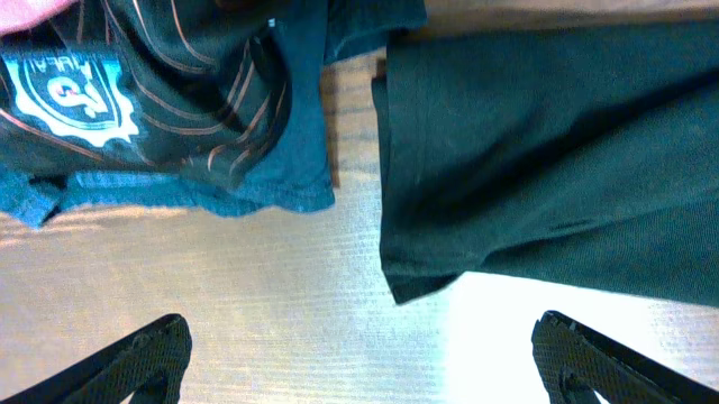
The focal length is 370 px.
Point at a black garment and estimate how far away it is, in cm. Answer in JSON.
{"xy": [551, 127], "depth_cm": 18.0}
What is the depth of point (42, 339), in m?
0.325
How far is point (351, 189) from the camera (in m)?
0.215
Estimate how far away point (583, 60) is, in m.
0.168
